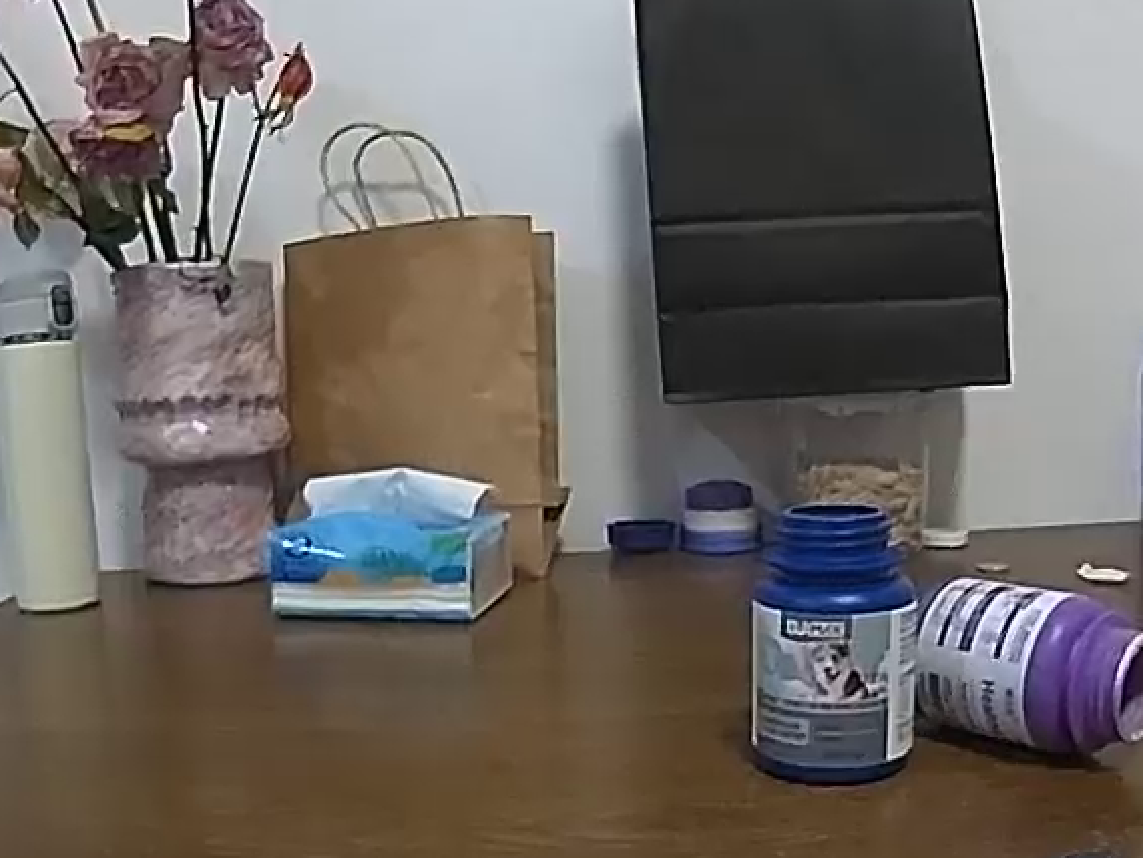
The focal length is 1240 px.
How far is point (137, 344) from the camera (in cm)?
86.7
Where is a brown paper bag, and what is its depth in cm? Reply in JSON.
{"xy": [416, 326], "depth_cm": 90.4}
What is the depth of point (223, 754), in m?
0.52
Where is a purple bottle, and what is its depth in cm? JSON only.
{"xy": [1053, 672], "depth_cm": 42.5}
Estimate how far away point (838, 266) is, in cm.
82.7
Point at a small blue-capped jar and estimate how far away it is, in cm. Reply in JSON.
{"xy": [828, 625], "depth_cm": 43.3}
